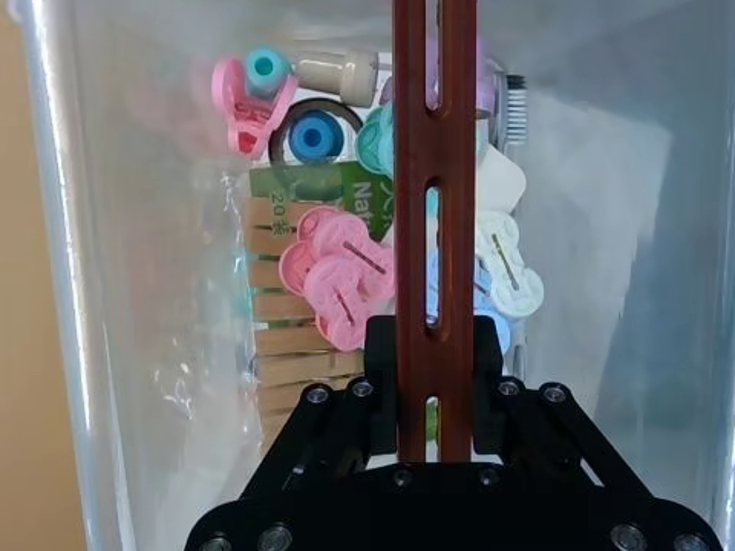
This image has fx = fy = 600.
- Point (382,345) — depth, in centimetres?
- 16.1 centimetres
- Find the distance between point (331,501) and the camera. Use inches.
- 4.6 inches
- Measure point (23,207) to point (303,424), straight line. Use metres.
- 0.416 metres
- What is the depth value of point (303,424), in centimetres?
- 14.6 centimetres
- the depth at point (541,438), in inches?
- 5.5 inches
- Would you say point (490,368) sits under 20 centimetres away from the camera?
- Yes
